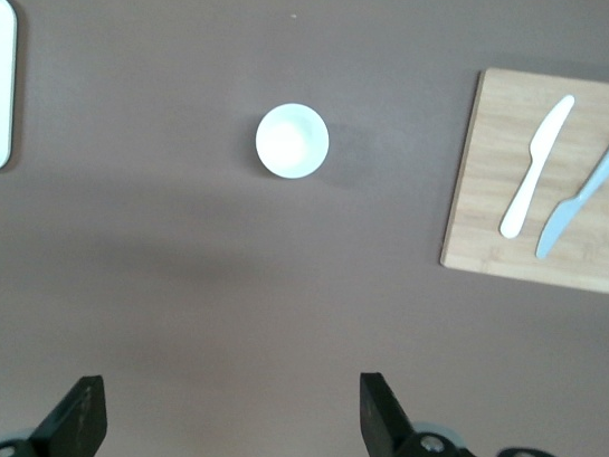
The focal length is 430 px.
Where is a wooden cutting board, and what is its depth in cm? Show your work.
Location: (512, 102)
Edge pixels: (527, 279), (558, 77)
Size in the image = √((558 − 527)² + (279 − 77)²) = 204 px
Actual size ≈ 23.8 cm
Distance = focal length × actual size / size in the image = 430 × 23.8 / 204 = 50.2 cm
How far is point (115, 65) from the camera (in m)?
0.532
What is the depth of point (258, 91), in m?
0.525
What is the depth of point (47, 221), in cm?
57.0
